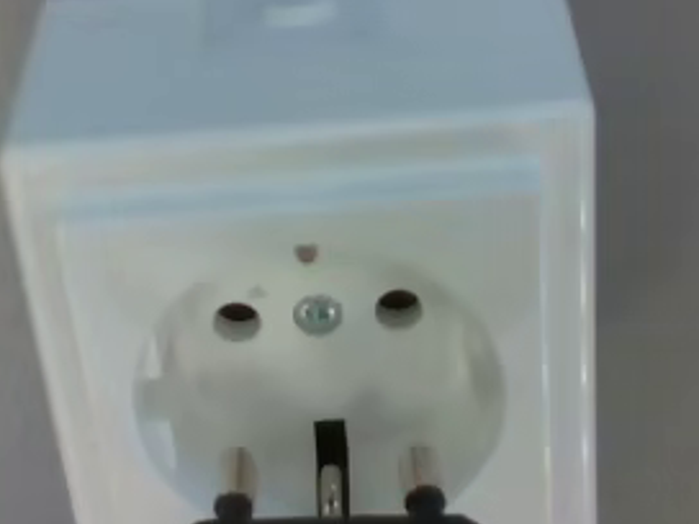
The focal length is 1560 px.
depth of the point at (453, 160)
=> It's roughly 15.5cm from the lens.
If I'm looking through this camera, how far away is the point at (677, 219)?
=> About 21.4cm from the camera.
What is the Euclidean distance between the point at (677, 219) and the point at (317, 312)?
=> I get 6.0cm.
